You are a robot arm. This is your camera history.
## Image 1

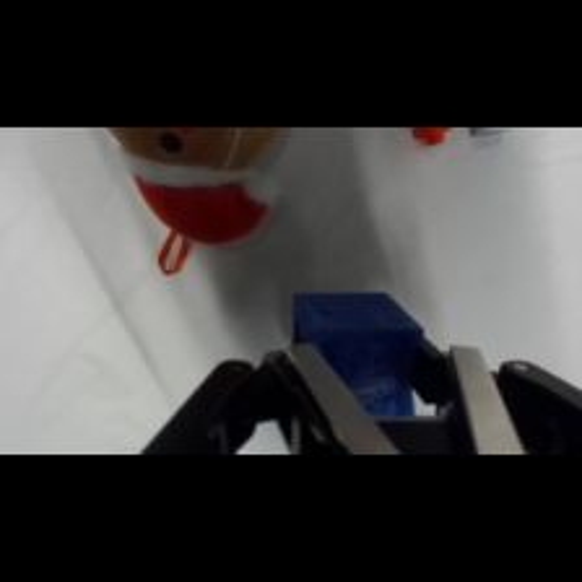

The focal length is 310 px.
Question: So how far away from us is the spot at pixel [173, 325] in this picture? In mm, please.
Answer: roughly 213 mm

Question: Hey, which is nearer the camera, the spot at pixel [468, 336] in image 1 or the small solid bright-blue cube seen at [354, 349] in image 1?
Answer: the small solid bright-blue cube seen at [354, 349] in image 1

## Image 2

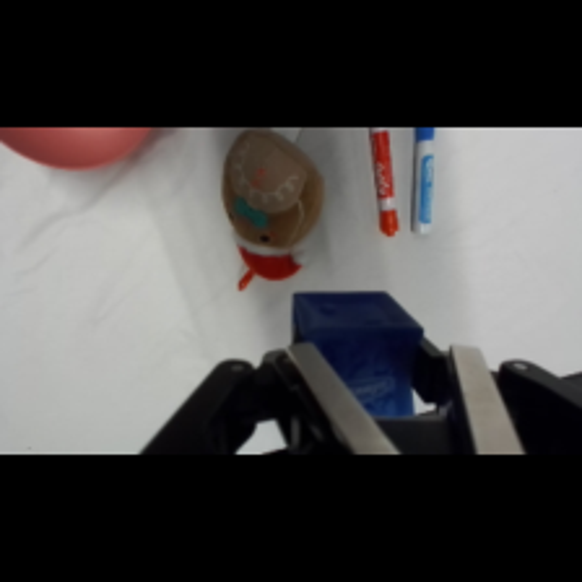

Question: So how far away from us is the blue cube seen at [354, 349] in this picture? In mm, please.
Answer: roughly 132 mm

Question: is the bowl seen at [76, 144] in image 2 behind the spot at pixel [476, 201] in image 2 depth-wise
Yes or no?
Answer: no

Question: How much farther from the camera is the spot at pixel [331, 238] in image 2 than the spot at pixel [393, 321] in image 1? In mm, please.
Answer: 220 mm

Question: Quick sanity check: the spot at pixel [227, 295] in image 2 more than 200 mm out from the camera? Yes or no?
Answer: yes

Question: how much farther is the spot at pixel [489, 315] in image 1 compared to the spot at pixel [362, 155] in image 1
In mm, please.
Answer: roughly 34 mm

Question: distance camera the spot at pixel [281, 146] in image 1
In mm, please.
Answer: roughly 185 mm

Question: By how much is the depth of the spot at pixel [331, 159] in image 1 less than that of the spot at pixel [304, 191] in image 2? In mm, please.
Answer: 82 mm

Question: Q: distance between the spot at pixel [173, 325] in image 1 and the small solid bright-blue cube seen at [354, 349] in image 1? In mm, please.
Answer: roughly 135 mm

